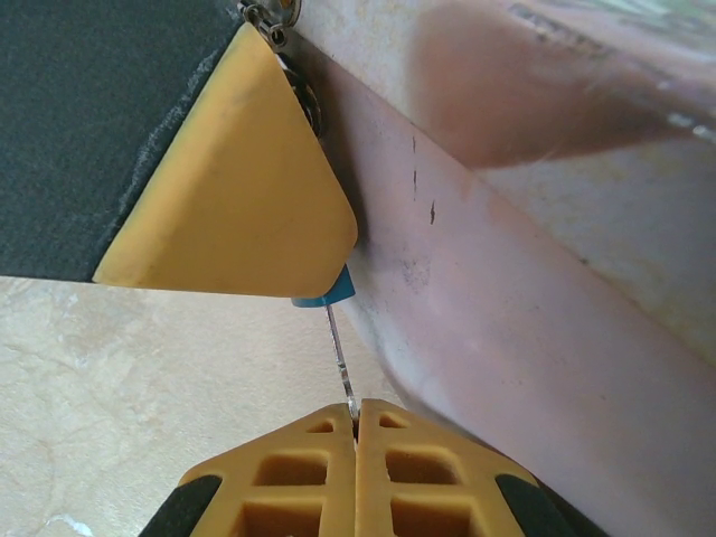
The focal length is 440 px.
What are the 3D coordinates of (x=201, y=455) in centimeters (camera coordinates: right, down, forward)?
(-5.9, 7.3, 16.9)

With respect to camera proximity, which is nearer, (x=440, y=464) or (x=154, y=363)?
(x=440, y=464)

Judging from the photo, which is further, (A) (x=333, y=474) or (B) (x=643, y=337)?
(A) (x=333, y=474)

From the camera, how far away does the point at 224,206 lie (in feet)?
0.20

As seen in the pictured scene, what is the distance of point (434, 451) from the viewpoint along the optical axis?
0.238 feet

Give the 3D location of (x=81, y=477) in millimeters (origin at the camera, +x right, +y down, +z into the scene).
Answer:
(-110, 85, 175)

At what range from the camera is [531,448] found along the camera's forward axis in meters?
0.06

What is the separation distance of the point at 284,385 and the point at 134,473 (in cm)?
6.7

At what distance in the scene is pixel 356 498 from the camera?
60 mm

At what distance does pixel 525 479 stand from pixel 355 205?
0.06 meters

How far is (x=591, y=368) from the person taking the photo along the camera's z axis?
4.8 cm

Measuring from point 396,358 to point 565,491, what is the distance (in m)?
0.04

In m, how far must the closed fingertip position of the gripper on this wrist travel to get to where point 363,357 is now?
0.08

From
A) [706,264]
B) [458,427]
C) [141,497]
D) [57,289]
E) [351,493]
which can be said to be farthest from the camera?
[57,289]

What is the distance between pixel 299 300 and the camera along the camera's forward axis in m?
0.09

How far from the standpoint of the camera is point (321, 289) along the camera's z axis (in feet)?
0.27

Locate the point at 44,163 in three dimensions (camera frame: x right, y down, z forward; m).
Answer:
(-0.036, -0.012, 0.051)

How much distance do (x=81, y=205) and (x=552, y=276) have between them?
5.5 centimetres

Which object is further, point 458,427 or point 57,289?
point 57,289

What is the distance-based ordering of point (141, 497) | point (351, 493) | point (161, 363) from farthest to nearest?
1. point (161, 363)
2. point (141, 497)
3. point (351, 493)

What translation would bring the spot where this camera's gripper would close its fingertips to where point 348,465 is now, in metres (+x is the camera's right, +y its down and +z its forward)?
(-0.002, -0.003, -0.026)

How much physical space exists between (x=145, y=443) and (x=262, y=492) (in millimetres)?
142

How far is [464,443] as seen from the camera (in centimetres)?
7.4

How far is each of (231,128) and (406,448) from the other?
0.06 metres

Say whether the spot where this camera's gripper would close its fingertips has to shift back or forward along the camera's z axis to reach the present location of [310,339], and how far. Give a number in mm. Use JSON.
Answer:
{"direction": "forward", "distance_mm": 90}

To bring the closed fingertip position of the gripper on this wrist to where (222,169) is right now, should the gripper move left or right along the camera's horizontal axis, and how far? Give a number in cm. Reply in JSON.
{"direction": "left", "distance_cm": 1.8}

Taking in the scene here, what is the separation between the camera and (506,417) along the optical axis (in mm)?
67
